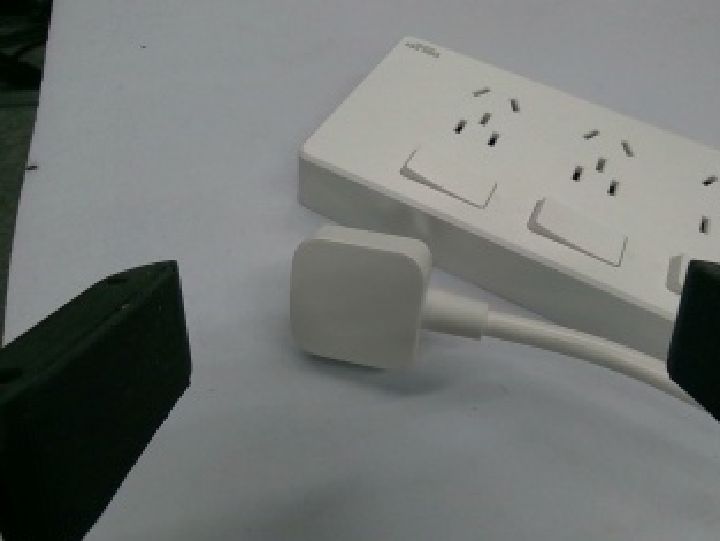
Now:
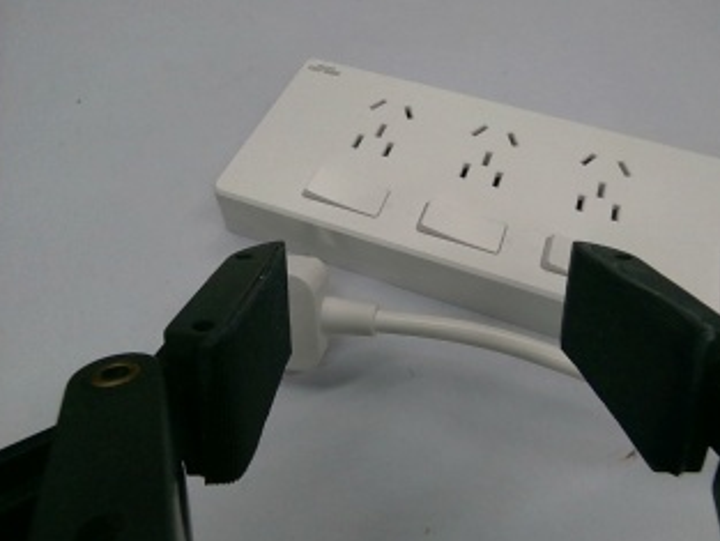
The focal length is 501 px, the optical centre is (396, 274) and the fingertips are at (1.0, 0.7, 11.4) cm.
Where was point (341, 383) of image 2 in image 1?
[424, 390]
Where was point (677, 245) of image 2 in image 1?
out of view
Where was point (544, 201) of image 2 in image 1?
[665, 217]
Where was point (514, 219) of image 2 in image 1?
[634, 232]
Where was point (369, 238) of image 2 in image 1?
[474, 230]
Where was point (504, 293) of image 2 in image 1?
[621, 311]
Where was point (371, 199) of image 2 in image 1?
[477, 188]
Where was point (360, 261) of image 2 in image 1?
[450, 255]
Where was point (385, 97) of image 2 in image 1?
[488, 86]
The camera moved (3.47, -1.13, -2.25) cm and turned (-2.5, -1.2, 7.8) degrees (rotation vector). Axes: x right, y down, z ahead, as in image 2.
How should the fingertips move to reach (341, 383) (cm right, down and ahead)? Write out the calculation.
Match in image 1: (424, 390)
Lens distortion: small
With the camera's turn undone = (424, 390) rotated by (2.5, 1.2, -7.8) degrees = (448, 362)
Disparity in x = 448 − 341 = 107 px
Pixels from centre = 448 − 396 = 52 px
Depth = (focal length × move right − pixels from centre × move ahead) ÷ disparity = (501 × 3.47 − 52 × (-2.25)) ÷ 107 = (1738.47 − (-117)) ÷ 107 = 1855.47 ÷ 107 = 17.3 cm
Right of the camera = (x − centre x) × depth ÷ focal length = (341 − 396) × 17.3 ÷ 501 = -1.9 cm
Down from the camera = (y − centre y) × depth ÷ focal length = (383 − 274) × 17.3 ÷ 501 = 3.8 cm
Offset = (right, down, depth) − fingertips = (-1.9, 3.8, 17.3) − (1.0, 0.7, 11.4) = (-2.9, 3.1, 5.9) cm
Is that point where the fingertips would close? no
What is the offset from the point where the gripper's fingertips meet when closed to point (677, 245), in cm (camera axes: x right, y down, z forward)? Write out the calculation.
Match in image 1: out of view, so can't triangulate
Depth ≈ 17.4 cm
Right of the camera = (x − centre x) × depth ÷ focal length = (677 − 396) × 17.4 ÷ 501 = 9.8 cm
Down from the camera = (y − centre y) × depth ÷ focal length = (245 − 274) × 17.4 ÷ 501 = -1.0 cm
Offset = (right, down, depth) − fingertips = (9.8, -1.0, 17.4) − (1.0, 0.7, 11.4) = (8.8, -1.7, 6.0) cm
Is that point where the fingertips would close? no
